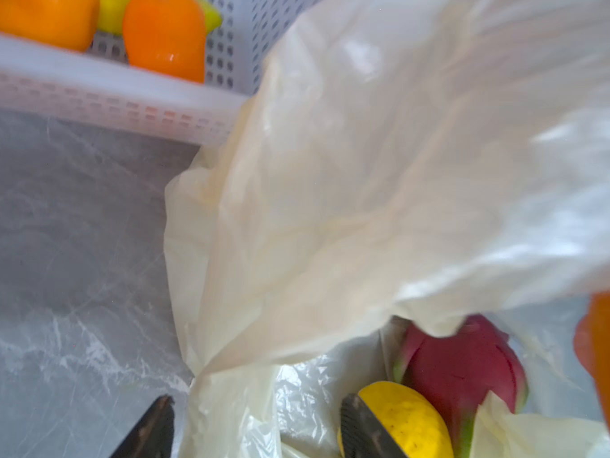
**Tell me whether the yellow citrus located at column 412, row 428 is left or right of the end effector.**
Right, no doubt.

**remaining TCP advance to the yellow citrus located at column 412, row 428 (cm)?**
Around 7.0 cm to go.

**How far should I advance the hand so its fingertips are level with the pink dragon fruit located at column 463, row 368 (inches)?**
4.3 in ahead.

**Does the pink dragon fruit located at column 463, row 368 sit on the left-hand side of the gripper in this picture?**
no

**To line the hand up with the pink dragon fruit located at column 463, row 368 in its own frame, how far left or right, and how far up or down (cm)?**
It's 16.1 cm to the right and 10.4 cm down in the gripper's frame.

